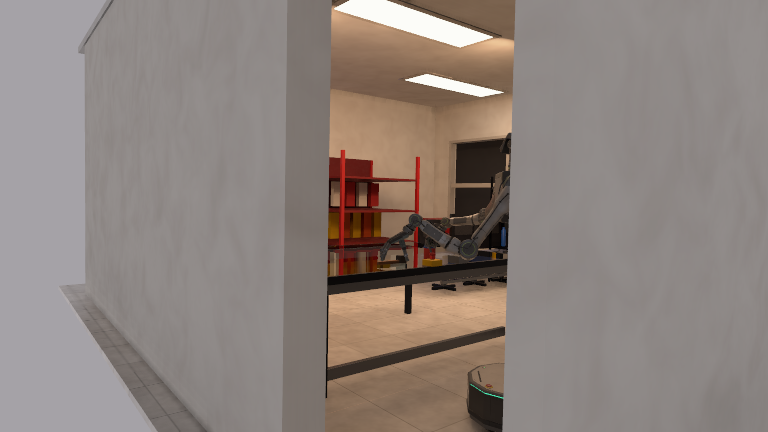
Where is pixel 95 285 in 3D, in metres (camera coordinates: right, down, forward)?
(-3.377, 0.813, 5.718)

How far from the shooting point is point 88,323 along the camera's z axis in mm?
4935

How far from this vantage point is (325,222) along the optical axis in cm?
211.6

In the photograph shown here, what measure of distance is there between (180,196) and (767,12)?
10.649 ft

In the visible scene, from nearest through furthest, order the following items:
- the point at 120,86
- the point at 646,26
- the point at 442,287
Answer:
the point at 646,26 < the point at 120,86 < the point at 442,287

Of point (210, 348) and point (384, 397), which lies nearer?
point (210, 348)

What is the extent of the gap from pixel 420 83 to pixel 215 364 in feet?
20.017

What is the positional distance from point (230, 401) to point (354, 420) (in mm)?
802

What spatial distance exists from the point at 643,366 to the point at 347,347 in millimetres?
3074

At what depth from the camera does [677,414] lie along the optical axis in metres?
1.748

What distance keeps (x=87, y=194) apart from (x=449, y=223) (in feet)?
16.021

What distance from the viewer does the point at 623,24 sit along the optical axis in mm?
1380

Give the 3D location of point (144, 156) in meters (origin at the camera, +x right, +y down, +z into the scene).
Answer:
(-1.873, -0.465, 3.822)

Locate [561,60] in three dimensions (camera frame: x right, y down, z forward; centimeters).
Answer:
(43.4, -38.0, 119.5)

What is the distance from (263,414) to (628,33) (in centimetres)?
202.0

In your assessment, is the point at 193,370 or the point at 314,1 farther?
the point at 193,370

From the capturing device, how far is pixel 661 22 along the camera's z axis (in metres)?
1.531

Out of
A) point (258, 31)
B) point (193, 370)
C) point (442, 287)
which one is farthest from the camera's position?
point (442, 287)

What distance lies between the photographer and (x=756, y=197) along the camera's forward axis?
2.216 meters

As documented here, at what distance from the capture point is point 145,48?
376.8 cm

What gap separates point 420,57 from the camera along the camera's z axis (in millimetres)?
6427

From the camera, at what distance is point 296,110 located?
2.006 metres

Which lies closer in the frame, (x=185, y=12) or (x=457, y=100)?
(x=185, y=12)
